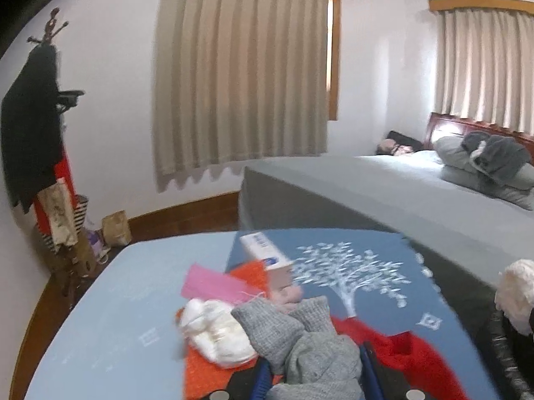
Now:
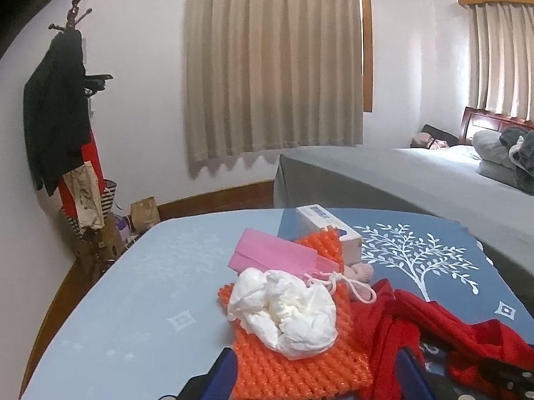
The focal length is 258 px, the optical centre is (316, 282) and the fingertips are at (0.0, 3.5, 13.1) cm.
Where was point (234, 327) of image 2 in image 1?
[186, 343]
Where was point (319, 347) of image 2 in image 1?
[242, 359]
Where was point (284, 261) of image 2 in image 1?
[221, 290]
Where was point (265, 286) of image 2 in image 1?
[204, 314]
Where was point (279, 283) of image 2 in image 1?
[214, 311]
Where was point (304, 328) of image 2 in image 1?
[232, 345]
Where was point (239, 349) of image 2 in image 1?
[189, 361]
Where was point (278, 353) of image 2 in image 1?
[215, 364]
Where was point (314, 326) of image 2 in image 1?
[239, 343]
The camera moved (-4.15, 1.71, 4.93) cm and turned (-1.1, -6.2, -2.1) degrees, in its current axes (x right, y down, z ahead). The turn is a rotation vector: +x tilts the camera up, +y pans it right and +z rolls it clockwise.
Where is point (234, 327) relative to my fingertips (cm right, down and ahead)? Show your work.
Match in image 1: (186, 343)
Lens distortion: too large to triangulate
Estimated depth: about 19.5 cm
Right of the camera: about -6.5 cm
Down from the camera: about 3.5 cm
From the fingertips = (right, down, depth) - fingertips = (-6.5, 3.5, 19.5) - (0.0, 3.5, 13.1) = (-6.5, 0.0, 6.4) cm
Between the fingers? no
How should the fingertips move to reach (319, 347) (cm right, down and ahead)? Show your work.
Match in image 1: (242, 359)
Lens distortion: too large to triangulate
Estimated depth: about 14.8 cm
Right of the camera = (x - centre x) * depth / focal length = (319 - 316) * 14.8 / 258 = 0.2 cm
Down from the camera = (y - centre y) * depth / focal length = (347 - 282) * 14.8 / 258 = 3.7 cm
From the fingertips = (right, down, depth) - fingertips = (0.2, 3.7, 14.8) - (0.0, 3.5, 13.1) = (0.2, 0.2, 1.7) cm
Between the fingers? no
